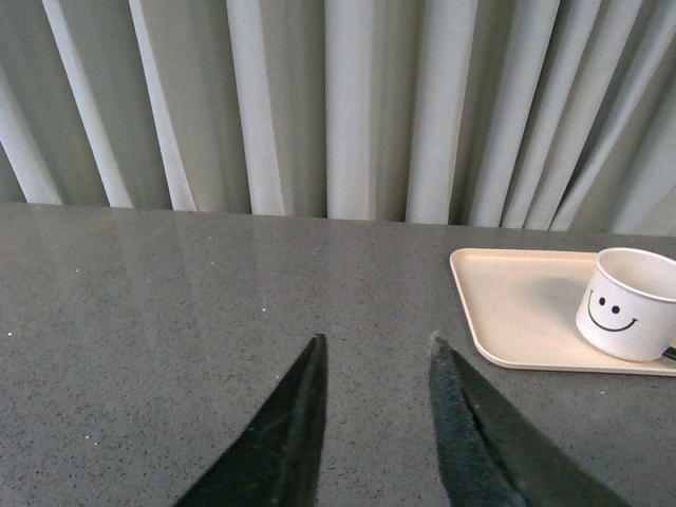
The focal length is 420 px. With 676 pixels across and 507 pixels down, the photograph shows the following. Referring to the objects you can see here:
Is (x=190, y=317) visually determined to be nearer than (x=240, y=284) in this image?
Yes

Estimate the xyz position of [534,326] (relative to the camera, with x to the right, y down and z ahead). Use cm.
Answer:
(22.2, 7.5, 47.1)

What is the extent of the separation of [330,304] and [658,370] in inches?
13.34

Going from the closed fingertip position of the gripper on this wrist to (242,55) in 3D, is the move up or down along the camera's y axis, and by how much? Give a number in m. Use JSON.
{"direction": "up", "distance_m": 0.297}

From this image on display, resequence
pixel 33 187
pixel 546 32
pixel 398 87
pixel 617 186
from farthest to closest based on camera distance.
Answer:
pixel 33 187
pixel 617 186
pixel 398 87
pixel 546 32

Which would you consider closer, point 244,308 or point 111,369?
point 111,369

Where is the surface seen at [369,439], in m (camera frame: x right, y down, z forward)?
(0.026, 0.148, 0.345)

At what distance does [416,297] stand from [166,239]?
38.3 cm

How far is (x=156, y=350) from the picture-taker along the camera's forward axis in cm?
43.3

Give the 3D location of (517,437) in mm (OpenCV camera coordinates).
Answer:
(28, 28, 66)

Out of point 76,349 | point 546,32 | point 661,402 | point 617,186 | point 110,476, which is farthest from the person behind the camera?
point 617,186

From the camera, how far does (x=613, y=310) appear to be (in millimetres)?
408

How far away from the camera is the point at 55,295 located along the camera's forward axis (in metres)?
0.51

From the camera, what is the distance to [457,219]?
72.4 cm

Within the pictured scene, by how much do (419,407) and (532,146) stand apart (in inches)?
16.56

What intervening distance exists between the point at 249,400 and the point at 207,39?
19.63 inches

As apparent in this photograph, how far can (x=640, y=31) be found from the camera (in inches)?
20.51

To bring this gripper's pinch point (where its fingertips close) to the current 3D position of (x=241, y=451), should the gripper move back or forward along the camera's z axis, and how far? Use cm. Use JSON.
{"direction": "back", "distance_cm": 3.8}

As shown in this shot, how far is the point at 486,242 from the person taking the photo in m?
0.64

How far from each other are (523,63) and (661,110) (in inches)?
8.57

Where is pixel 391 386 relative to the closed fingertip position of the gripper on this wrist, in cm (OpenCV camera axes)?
(4.2, 9.7, 29.3)

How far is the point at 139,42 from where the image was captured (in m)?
0.55

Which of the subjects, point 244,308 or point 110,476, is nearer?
point 110,476

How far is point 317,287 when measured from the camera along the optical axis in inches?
20.94

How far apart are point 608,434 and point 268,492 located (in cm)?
40.0

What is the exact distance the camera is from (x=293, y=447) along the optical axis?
0.07m

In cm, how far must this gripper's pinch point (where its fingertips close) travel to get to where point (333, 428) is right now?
28.1
